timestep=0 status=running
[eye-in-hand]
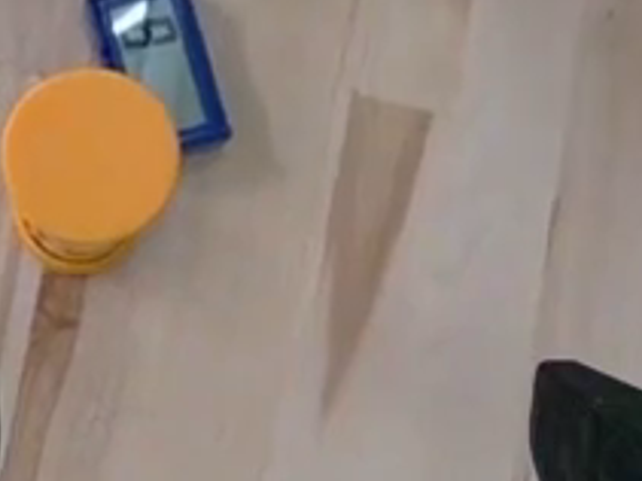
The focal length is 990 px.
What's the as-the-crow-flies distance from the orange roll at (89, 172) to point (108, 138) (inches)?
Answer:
0.4 inches
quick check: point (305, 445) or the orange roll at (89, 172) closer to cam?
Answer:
the orange roll at (89, 172)
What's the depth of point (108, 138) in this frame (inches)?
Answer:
9.4 inches
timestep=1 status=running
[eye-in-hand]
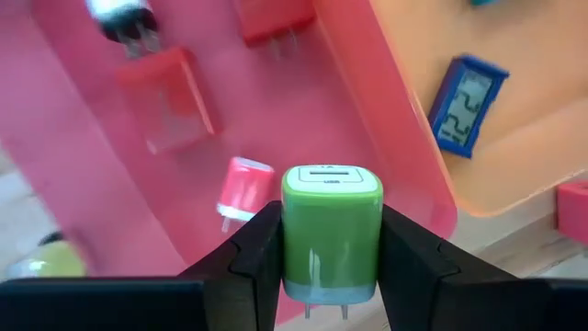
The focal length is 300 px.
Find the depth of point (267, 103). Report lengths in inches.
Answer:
8.2 inches
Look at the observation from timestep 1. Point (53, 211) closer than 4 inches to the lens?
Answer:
no
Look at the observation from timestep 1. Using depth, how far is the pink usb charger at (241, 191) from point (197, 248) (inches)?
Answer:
2.8 inches
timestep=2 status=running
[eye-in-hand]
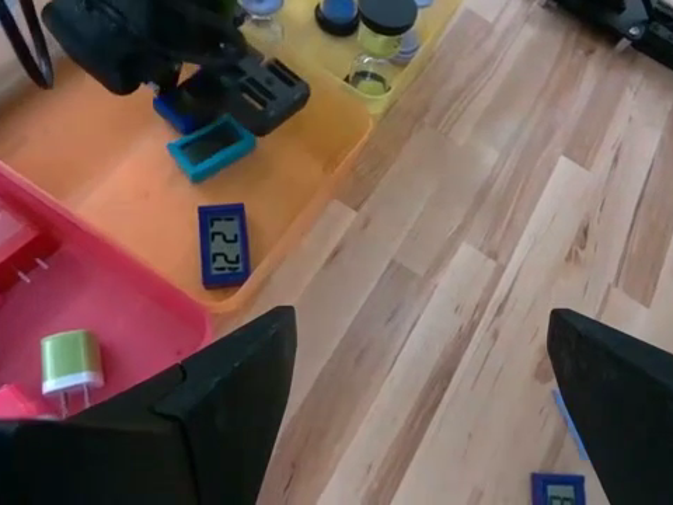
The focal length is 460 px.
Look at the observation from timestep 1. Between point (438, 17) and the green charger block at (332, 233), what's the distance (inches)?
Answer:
7.6 inches
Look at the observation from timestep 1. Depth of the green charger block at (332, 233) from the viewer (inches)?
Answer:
3.1 inches
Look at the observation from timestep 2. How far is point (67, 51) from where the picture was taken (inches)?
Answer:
10.3 inches
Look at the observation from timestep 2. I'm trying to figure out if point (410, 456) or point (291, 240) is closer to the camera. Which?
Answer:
point (410, 456)
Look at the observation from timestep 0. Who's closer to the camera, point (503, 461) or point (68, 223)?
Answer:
point (68, 223)
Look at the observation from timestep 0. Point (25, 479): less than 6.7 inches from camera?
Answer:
no
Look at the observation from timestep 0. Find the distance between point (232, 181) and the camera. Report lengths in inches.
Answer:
13.6 inches
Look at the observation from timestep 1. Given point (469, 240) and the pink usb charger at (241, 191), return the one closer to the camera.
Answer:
the pink usb charger at (241, 191)
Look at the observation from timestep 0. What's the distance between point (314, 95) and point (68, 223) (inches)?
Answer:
5.7 inches
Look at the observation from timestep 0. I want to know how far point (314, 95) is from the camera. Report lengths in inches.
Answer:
14.0 inches
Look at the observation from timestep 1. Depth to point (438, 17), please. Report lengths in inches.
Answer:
8.0 inches
